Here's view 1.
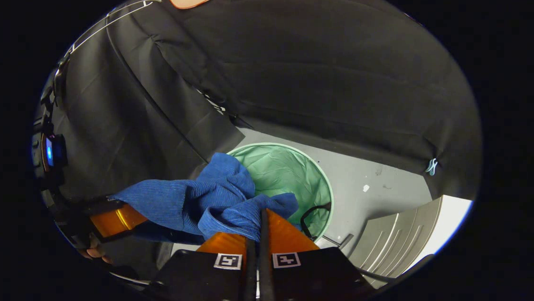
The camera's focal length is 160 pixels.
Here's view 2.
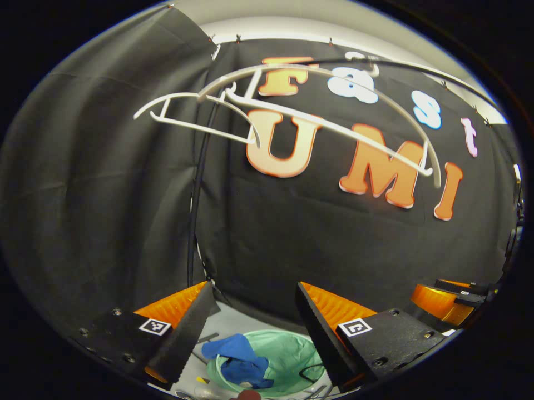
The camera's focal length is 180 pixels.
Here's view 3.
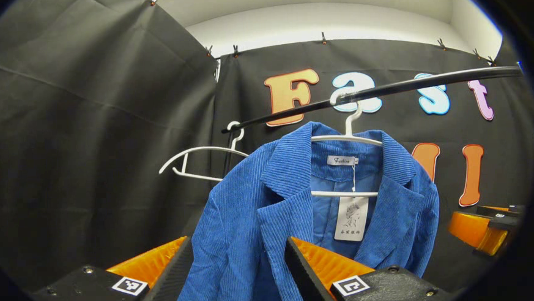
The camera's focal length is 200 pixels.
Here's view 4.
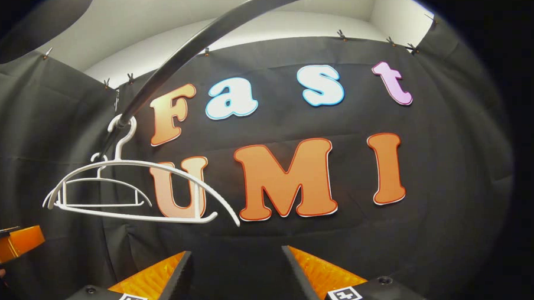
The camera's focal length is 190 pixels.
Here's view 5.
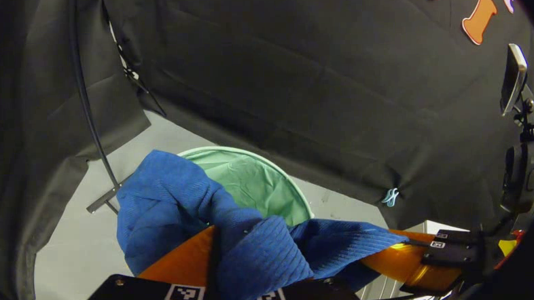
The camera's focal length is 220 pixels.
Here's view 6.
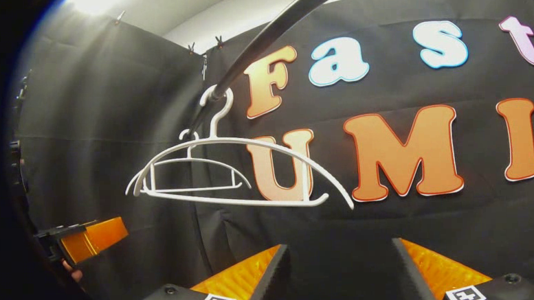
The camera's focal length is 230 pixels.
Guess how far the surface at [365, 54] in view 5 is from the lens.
48.9 cm.
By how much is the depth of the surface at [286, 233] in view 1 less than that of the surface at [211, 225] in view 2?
72.5 cm.
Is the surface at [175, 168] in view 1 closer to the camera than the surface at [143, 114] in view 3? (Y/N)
N.
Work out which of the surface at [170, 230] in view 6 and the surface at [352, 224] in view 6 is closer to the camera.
The surface at [352, 224] in view 6.
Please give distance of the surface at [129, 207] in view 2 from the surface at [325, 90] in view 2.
89.8 cm.
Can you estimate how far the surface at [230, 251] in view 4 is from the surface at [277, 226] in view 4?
23.4 cm.
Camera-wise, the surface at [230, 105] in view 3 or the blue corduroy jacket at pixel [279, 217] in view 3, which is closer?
The blue corduroy jacket at pixel [279, 217] in view 3.
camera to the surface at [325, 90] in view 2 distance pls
53.8 cm.
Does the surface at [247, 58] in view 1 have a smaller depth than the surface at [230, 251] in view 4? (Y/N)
Y.
